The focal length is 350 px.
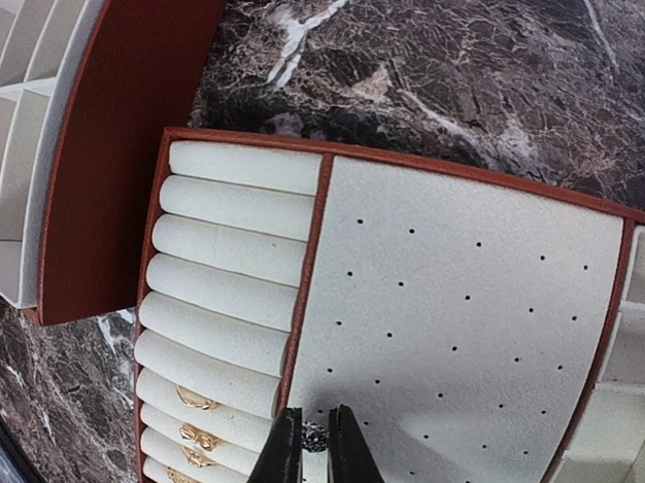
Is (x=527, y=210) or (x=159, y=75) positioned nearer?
(x=527, y=210)

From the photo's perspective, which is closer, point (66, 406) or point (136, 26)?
point (136, 26)

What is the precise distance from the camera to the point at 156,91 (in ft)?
0.369

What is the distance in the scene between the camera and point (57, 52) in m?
0.128

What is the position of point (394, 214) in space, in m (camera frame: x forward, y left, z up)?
(0.092, -0.019, 0.007)

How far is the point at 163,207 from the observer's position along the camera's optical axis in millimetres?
112

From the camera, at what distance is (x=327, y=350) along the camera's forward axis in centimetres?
9.6

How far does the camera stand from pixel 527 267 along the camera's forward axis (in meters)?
0.084

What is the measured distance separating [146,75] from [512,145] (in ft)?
0.423

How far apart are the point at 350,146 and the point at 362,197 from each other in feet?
0.047

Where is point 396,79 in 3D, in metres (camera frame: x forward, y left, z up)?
(0.114, -0.026, 0.057)

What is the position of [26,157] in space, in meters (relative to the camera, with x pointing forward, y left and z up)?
(0.132, 0.150, 0.043)

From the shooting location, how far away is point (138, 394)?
11.4 centimetres

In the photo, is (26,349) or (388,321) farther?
(26,349)

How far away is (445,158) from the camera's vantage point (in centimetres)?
11.0

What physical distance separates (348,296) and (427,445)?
51mm

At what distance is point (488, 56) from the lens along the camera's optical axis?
0.343 ft

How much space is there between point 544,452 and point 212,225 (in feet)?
0.417

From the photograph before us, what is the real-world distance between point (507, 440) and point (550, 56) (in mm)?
130

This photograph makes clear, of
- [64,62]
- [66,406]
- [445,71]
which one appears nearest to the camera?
[64,62]

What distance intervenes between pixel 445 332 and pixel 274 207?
0.194ft

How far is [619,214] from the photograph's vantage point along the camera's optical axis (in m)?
0.075

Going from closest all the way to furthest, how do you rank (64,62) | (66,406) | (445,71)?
(64,62) < (445,71) < (66,406)
